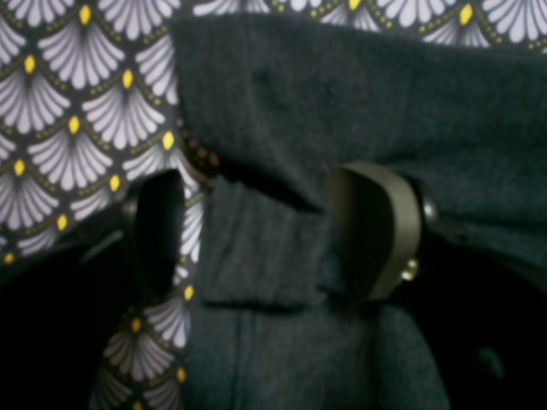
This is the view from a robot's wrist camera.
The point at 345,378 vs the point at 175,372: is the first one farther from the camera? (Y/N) N
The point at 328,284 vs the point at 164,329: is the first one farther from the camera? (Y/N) N
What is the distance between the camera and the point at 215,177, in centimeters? about 10.8 centimeters
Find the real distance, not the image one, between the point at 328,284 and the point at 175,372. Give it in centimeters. about 7.9 centimeters
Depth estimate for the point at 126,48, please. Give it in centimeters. about 11.0 centimeters
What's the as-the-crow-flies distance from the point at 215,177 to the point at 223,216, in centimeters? about 1.4 centimeters
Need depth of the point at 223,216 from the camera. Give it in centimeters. about 10.6 centimeters
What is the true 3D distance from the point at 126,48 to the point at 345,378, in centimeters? about 14.0 centimeters
